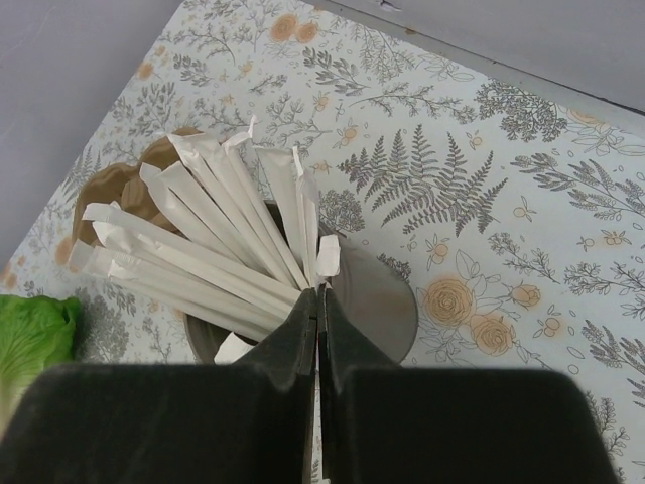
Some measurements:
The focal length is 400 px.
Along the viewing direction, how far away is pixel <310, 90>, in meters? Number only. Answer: 0.444
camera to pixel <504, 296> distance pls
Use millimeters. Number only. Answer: 301
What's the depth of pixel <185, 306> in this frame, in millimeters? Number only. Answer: 223
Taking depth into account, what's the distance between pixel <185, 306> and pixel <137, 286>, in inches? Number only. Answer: 1.1
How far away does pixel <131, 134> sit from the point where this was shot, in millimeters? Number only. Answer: 587
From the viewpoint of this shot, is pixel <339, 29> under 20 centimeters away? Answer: No
